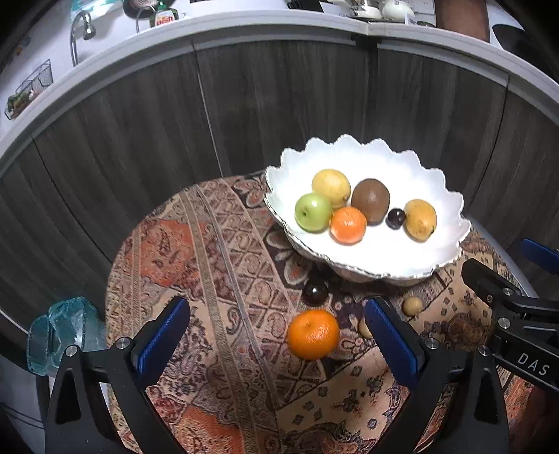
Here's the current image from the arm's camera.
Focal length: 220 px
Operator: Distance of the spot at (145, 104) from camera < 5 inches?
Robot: No
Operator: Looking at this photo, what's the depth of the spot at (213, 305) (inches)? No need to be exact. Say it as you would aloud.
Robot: Nine inches
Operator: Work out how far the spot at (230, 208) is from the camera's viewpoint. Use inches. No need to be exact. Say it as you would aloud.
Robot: Thirteen inches
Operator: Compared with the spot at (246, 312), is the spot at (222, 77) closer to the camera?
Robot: No
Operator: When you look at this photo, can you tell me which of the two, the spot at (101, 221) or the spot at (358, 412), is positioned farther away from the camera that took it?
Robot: The spot at (101, 221)
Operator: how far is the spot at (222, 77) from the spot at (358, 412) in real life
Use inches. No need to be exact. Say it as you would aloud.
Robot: Twenty-two inches
